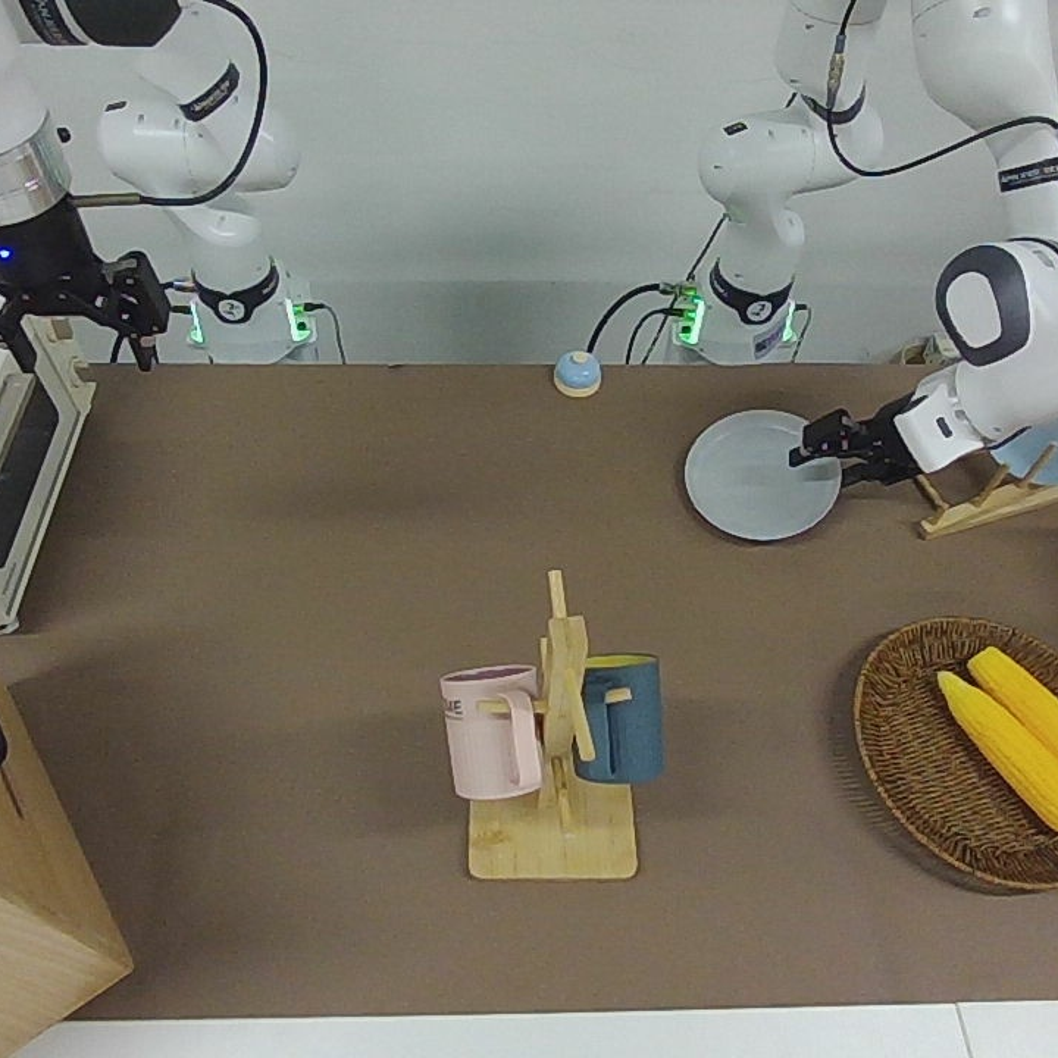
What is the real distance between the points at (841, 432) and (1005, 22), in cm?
39.4
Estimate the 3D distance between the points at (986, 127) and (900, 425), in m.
0.30
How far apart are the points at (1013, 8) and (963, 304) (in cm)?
25.0
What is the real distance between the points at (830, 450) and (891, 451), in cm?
7.1
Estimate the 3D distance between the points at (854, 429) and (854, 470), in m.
0.12
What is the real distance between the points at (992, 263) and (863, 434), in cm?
21.8
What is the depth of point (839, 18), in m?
1.01
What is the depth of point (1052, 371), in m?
0.80
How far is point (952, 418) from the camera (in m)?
0.89
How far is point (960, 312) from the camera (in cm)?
84.9
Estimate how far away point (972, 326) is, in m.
0.84
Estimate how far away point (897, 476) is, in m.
1.05
